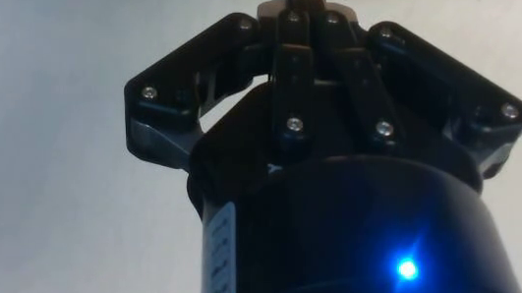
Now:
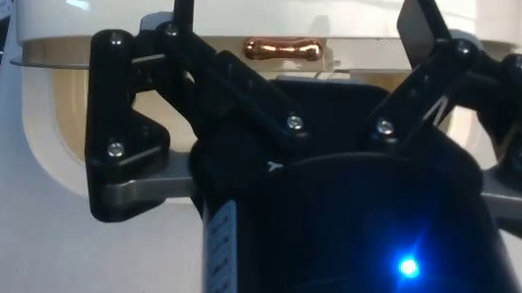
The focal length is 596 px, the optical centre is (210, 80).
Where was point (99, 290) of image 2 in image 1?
[77, 98]
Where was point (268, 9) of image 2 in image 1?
out of view
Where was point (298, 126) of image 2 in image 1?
moved
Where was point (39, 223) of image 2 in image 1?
out of view
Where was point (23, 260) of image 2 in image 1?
out of view
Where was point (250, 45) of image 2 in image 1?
out of view
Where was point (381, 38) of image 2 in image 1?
out of view
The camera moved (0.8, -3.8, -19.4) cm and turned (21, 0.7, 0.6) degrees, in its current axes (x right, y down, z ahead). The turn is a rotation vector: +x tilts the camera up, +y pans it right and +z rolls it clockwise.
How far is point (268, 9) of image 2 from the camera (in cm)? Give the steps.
Same point in image 1: out of view, so can't triangulate
Depth by eye ≈ 32.8 cm
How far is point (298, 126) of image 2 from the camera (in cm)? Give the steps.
Same point in image 1: it moved, so can't triangulate
Depth by eye ≈ 13.8 cm
